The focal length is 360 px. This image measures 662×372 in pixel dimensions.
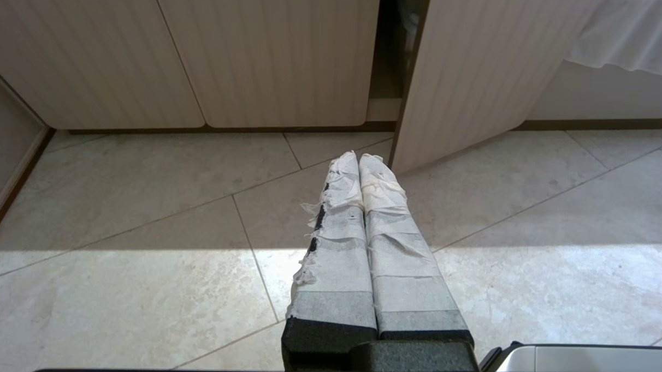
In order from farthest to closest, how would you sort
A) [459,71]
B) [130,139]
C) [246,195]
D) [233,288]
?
[130,139]
[246,195]
[233,288]
[459,71]

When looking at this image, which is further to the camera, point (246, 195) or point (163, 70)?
point (246, 195)

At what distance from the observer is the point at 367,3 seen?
691 mm

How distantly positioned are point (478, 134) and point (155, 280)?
0.858 metres

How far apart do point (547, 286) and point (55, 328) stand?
3.410 ft

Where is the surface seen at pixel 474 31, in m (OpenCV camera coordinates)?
(0.253, -0.272, 0.627)

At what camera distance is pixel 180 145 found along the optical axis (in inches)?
39.25

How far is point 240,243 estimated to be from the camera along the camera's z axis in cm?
82.8

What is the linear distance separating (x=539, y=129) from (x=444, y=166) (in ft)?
1.078

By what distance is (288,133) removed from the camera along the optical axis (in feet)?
3.374

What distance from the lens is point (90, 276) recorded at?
0.777m

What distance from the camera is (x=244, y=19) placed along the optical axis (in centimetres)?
71.1

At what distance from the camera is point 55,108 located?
90.1cm

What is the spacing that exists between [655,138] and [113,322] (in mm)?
1476

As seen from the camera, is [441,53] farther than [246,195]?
No

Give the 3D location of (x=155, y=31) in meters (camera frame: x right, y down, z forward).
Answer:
(-0.361, -0.318, 0.726)

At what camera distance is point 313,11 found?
70.1 cm

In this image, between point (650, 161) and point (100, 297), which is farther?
point (650, 161)

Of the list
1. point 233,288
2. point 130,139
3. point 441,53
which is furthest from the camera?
point 130,139

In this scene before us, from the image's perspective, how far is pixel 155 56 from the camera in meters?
0.775

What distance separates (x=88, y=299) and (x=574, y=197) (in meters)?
1.169

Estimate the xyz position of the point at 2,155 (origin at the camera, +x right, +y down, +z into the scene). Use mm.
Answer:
(-817, -75, 871)

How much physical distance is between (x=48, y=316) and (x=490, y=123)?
1.102 metres
